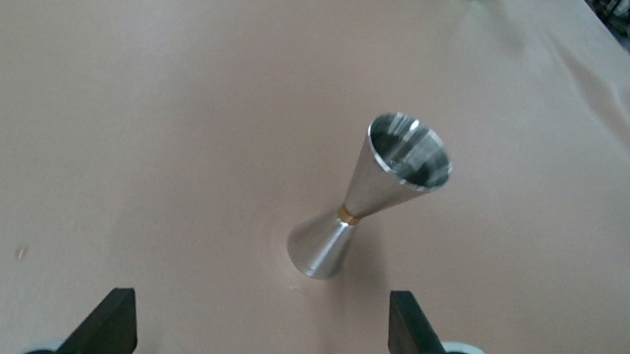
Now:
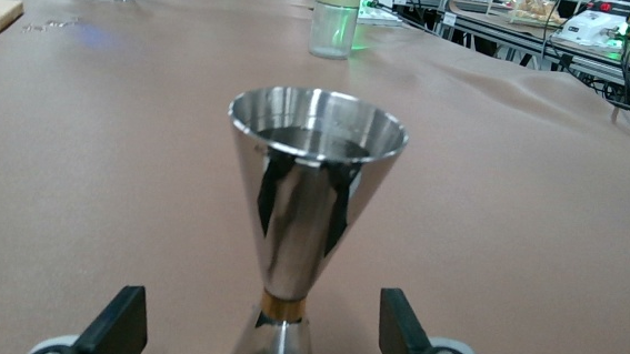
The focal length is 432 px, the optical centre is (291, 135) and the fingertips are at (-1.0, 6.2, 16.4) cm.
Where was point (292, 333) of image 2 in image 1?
[347, 229]
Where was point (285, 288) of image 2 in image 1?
[354, 209]
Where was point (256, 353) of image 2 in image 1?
[322, 229]
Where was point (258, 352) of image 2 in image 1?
[324, 229]
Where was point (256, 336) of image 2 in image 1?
[330, 222]
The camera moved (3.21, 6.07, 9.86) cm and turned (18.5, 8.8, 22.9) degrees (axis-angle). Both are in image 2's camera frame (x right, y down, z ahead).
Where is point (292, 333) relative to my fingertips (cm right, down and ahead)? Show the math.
Match in image 1: (347, 229)
Lens distortion: small
Corrected for the turn = (347, 229) rotated by (-18.5, -8.8, -22.9) degrees = (350, 365)
Parallax in x = 350 − 292 = 58 px
Pixels from centre = 350 − 291 = 59 px
Depth = (focal length × move right − pixels from centre × move ahead) ÷ parallax = (432 × 3.21 − 59 × 9.86) ÷ 58 = (1386.72 − 581.74) ÷ 58 = 804.98 ÷ 58 = 13.9 cm
Right of the camera = (x − centre x) × depth ÷ focal length = (292 − 291) × 13.9 ÷ 432 = 0.0 cm
Down from the camera = (y − centre y) × depth ÷ focal length = (333 − 135) × 13.9 ÷ 432 = 6.4 cm
From the fingertips = (right, down, depth) − fingertips = (0.0, 6.4, 13.9) − (-1.0, 6.2, 16.4) = (1.0, 0.2, -2.5) cm
Between the fingers? maybe
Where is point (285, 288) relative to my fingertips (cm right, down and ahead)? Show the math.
Match in image 1: (354, 209)
Lens distortion: small
Corrected for the turn = (354, 209) rotated by (-18.5, -8.8, -22.9) degrees = (347, 339)
Parallax in x = 347 − 285 = 62 px
Pixels from centre = 347 − 291 = 56 px
Depth = (focal length × move right − pixels from centre × move ahead) ÷ parallax = (432 × 3.21 − 56 × 9.86) ÷ 62 = (1386.72 − 552.16) ÷ 62 = 834.56 ÷ 62 = 13.5 cm
Right of the camera = (x − centre x) × depth ÷ focal length = (285 − 291) × 13.5 ÷ 432 = -0.2 cm
Down from the camera = (y − centre y) × depth ÷ focal length = (288 − 135) × 13.5 ÷ 432 = 4.8 cm
From the fingertips = (right, down, depth) − fingertips = (-0.2, 4.8, 13.5) − (-1.0, 6.2, 16.4) = (0.8, -1.4, -2.9) cm
Between the fingers? maybe
